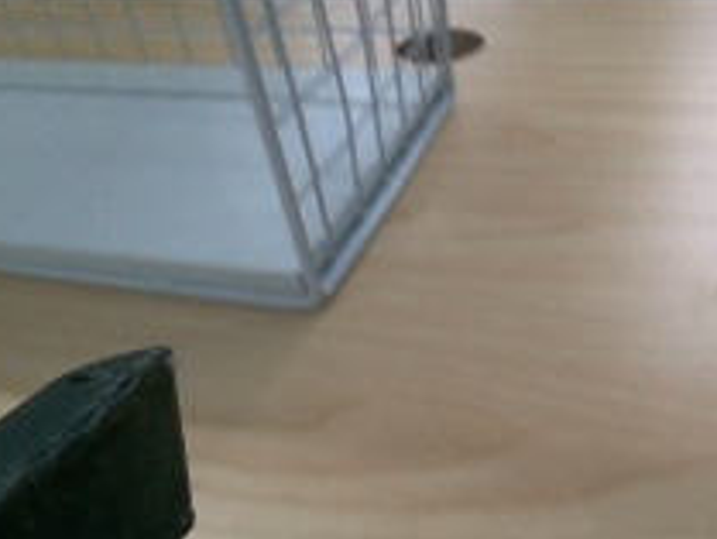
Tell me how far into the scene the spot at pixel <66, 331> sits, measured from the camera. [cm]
27.1 centimetres

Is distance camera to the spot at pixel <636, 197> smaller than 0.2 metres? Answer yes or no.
No

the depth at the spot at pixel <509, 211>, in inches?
10.8 inches

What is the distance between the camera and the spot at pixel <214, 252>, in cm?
26.2 centimetres

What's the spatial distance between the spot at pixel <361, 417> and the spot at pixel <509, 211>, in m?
0.106 metres

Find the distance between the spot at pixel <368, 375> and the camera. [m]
0.223 metres

